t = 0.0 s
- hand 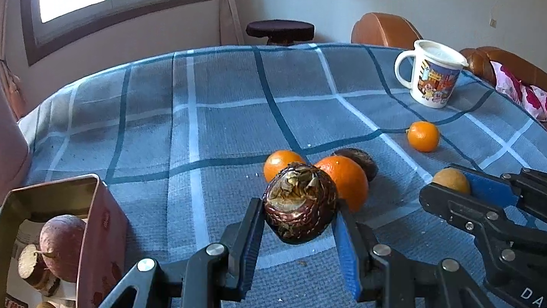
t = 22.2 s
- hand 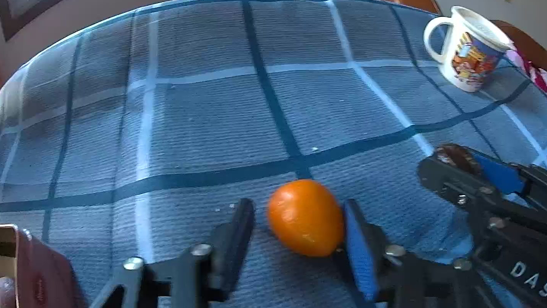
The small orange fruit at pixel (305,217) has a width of 34 mm.
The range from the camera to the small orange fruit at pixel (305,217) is 102 mm.
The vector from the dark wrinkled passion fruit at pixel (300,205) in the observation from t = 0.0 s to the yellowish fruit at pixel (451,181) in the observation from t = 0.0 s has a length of 92 mm.
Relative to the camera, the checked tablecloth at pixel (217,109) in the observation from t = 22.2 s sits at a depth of 177 mm.
